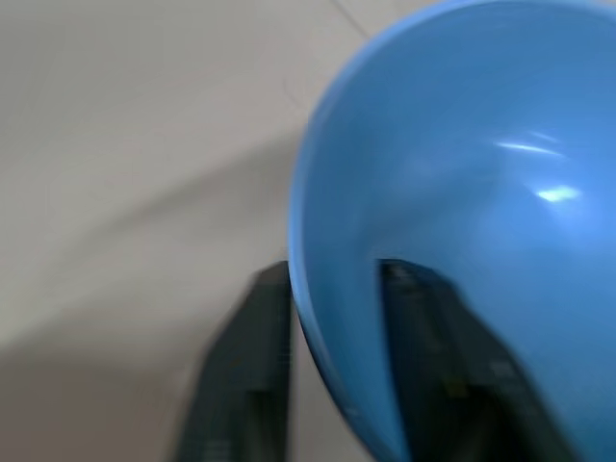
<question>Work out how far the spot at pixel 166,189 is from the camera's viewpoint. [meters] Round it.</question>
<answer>roughly 0.14 meters</answer>
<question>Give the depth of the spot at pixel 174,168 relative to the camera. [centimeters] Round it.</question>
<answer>roughly 15 centimeters</answer>
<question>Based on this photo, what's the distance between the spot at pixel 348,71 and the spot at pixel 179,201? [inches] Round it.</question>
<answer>roughly 3 inches</answer>
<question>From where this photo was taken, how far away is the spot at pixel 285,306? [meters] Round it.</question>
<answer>roughly 0.07 meters</answer>
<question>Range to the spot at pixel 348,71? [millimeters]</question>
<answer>roughly 83 millimeters</answer>
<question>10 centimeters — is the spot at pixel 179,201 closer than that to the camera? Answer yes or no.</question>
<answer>no</answer>
